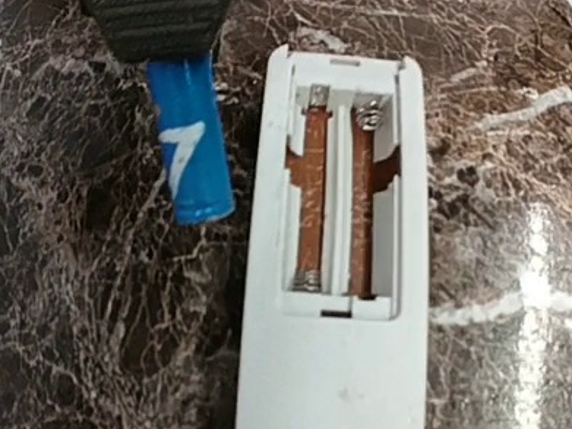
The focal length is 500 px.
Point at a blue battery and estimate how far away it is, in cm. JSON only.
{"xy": [183, 91], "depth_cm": 7.1}
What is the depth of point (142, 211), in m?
0.123
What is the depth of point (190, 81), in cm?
7.1
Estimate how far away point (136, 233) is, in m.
0.121
